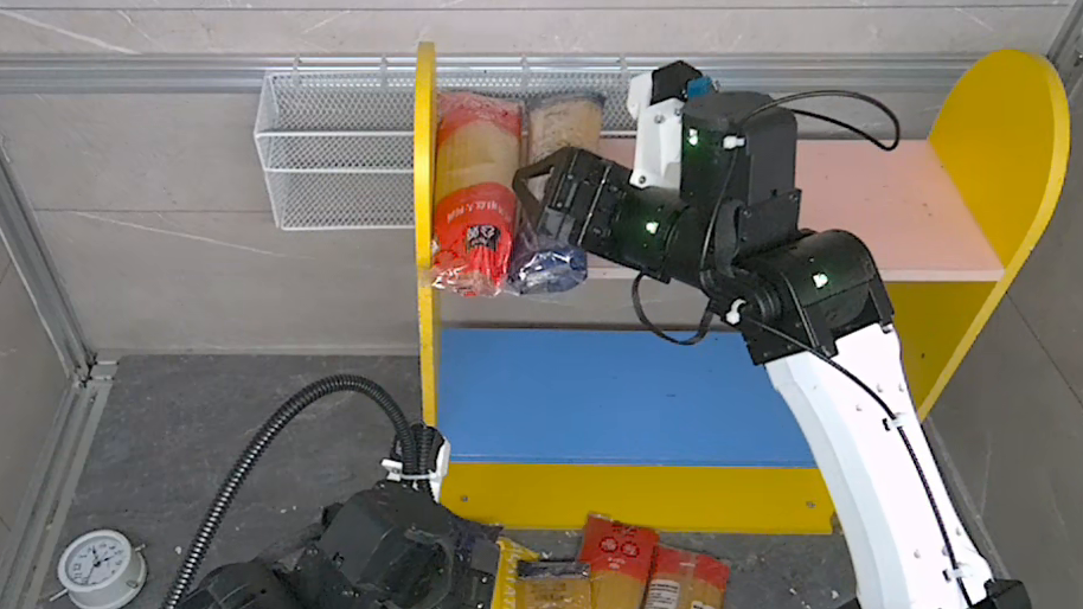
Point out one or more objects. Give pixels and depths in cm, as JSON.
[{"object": "red clear spaghetti bag", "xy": [479, 139], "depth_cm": 80.2}, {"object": "yellow shelf unit frame", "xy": [1027, 128], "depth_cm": 67.4}, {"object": "pink upper shelf board", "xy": [903, 197], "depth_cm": 79.9}, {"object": "round white gauge clock", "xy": [97, 568], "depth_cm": 96.9}, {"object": "white wire basket", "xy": [312, 127], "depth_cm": 99.9}]
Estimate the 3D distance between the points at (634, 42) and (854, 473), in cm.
60.3
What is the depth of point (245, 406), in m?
1.177
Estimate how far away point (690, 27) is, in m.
0.913
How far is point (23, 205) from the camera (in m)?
1.067
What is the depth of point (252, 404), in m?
1.178
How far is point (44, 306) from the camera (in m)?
1.164
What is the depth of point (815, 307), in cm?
50.5
